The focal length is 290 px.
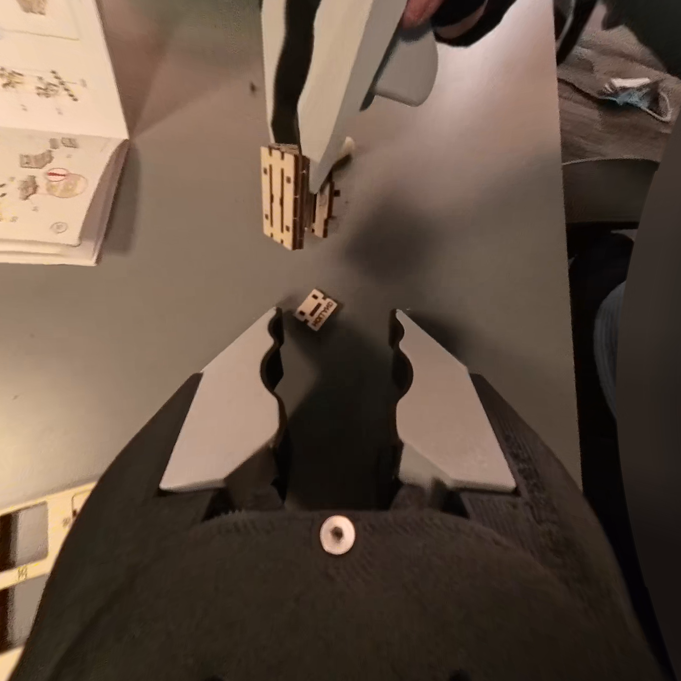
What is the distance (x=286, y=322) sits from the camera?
155 mm

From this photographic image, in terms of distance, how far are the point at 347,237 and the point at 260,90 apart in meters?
0.13

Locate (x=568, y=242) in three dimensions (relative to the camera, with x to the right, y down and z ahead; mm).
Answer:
(289, -124, 362)

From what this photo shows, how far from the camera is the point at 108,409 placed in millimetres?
131

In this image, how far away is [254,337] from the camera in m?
0.11

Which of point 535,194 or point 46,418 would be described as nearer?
point 46,418

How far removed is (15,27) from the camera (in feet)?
0.48

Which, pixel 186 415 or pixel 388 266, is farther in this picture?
pixel 388 266

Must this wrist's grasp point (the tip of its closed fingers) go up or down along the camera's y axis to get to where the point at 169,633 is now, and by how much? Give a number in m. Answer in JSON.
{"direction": "down", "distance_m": 0.056}

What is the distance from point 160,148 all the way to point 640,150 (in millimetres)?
2059

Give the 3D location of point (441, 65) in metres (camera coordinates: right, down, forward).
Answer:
(0.084, -0.231, 0.240)

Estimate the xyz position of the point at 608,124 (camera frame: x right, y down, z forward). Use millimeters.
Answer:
(1285, -1036, 1371)

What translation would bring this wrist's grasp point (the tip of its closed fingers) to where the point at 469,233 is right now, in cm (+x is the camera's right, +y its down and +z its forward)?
(8.5, -5.6, 3.7)

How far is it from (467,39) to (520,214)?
104 millimetres

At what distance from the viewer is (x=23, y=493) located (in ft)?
0.39

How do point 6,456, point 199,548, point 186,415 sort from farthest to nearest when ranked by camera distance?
1. point 6,456
2. point 186,415
3. point 199,548

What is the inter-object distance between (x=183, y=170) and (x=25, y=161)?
0.07 meters

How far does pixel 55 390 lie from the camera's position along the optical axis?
0.427 feet

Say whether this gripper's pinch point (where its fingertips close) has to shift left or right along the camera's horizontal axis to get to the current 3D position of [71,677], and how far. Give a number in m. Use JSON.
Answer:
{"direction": "left", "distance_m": 0.035}

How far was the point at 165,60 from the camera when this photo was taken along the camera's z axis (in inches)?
7.93

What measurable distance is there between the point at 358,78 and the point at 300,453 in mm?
149

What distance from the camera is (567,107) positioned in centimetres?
137.8

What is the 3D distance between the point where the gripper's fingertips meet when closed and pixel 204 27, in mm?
254

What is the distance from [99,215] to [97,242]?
0.049 feet

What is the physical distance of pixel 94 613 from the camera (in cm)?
4.4

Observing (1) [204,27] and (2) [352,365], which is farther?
(1) [204,27]

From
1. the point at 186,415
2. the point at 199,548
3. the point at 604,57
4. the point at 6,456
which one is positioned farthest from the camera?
the point at 604,57
